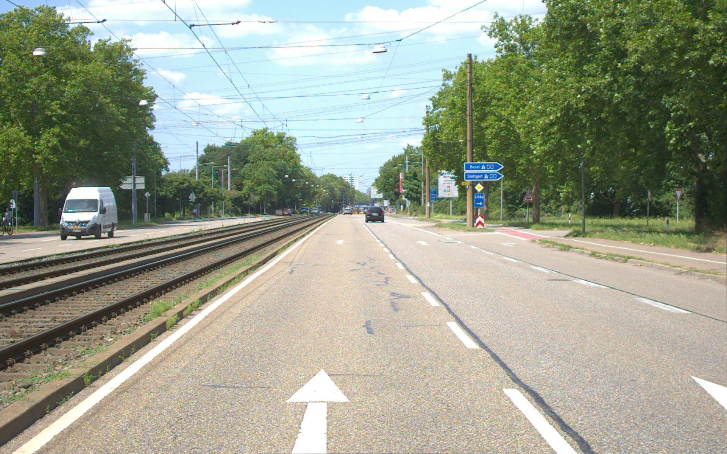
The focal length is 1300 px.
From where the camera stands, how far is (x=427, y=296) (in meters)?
22.0

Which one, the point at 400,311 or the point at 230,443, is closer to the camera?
the point at 230,443

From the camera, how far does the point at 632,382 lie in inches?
455

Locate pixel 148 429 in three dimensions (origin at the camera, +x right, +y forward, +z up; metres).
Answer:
(-1.45, 8.87, -1.41)

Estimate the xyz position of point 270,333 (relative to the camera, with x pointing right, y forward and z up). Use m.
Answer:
(-1.08, 15.42, -1.32)

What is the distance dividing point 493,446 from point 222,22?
76.5 feet

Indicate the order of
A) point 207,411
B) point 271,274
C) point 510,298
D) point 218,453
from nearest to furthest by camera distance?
point 218,453, point 207,411, point 510,298, point 271,274

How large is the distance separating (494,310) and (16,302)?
7.33 metres

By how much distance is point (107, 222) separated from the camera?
221 ft

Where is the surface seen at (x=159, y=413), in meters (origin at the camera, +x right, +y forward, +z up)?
(-1.48, 9.56, -1.40)

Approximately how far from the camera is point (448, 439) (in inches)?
339

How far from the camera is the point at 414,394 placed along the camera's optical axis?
35.2ft

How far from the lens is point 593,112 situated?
61.0 metres

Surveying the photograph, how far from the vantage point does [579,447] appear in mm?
8366

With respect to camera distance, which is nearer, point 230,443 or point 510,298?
point 230,443

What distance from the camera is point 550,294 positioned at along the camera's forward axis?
23238mm

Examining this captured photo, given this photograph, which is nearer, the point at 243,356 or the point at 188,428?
the point at 188,428

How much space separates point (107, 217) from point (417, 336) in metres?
53.9

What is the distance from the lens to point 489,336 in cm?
1541

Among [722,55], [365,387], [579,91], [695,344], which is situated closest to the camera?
[365,387]

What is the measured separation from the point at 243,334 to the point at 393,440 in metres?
6.98

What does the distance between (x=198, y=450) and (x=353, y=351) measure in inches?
218

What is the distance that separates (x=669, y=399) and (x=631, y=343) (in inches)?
169
